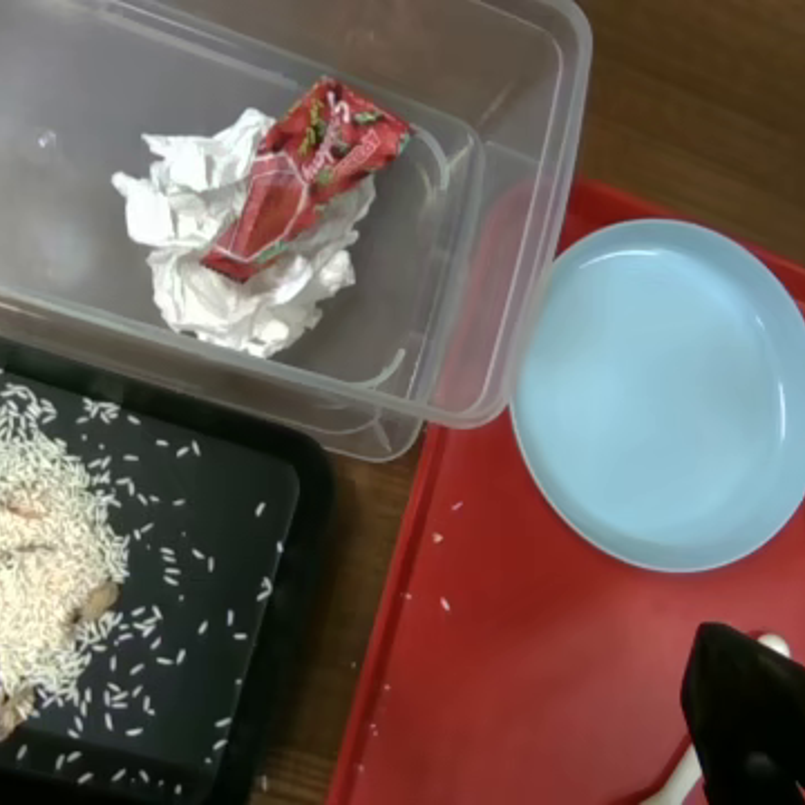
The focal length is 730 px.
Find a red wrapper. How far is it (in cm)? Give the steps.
Position in the image: (334, 141)
Edge pixels: (260, 148), (320, 209)
Size in the image = √((320 - 260)² + (209 - 148)²) = 86 px
Physical size ≈ 3.9 cm
Depth = focal length × physical size / size in the image = 730 × 3.9 / 86 = 33.1 cm
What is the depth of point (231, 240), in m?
0.31
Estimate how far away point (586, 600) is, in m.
0.37
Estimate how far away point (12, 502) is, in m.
0.32
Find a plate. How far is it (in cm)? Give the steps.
Position in the image: (667, 403)
Edge pixels: (624, 559), (726, 237)
Size in the image = √((726 - 624)² + (559 - 237)²) = 338 px
Physical size ≈ 18.5 cm
Depth = focal length × physical size / size in the image = 730 × 18.5 / 338 = 40.0 cm
